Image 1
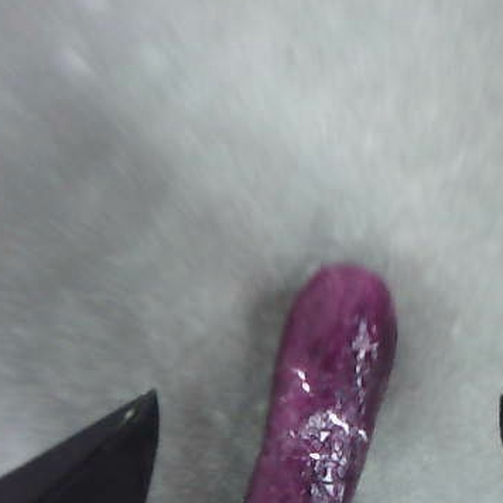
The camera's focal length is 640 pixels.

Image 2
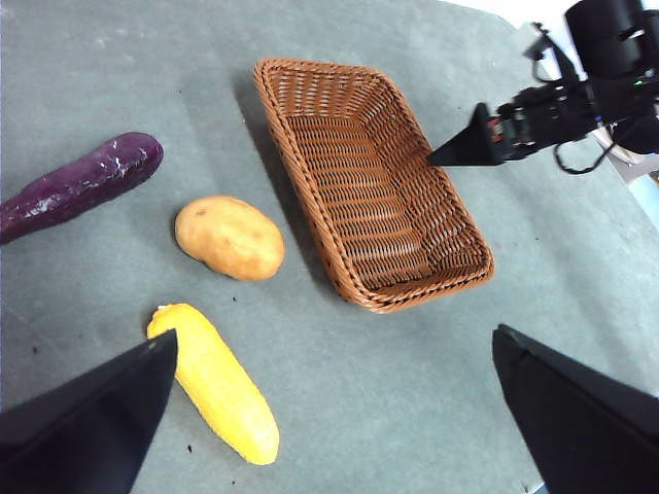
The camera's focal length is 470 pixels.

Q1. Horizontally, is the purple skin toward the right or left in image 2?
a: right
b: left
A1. b

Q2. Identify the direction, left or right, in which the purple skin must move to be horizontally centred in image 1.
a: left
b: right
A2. a

